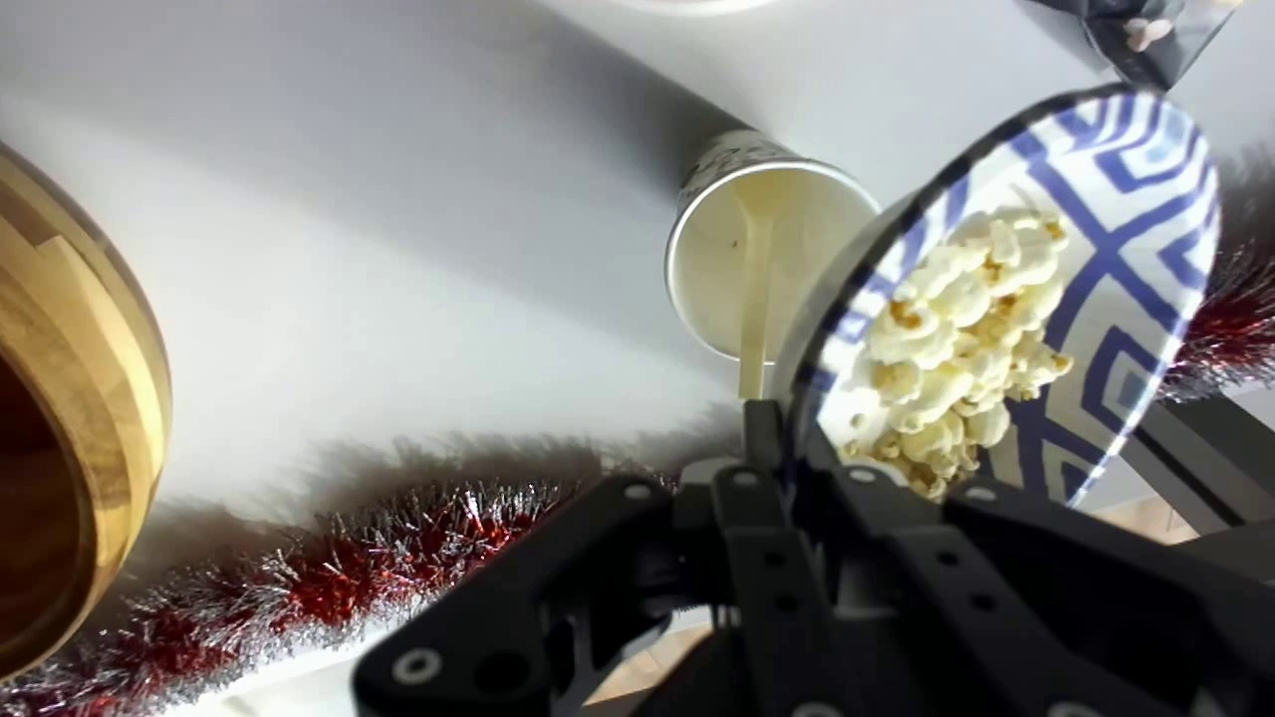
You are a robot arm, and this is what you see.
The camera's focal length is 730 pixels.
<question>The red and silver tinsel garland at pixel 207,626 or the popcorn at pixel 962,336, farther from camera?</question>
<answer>the red and silver tinsel garland</answer>
